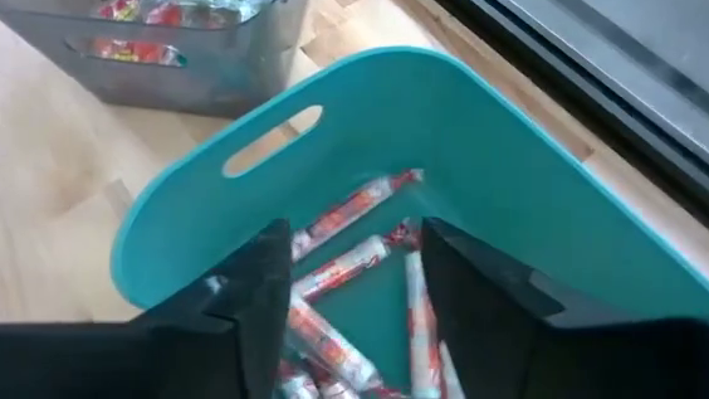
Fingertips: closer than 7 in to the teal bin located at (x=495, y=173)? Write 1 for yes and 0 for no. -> 1
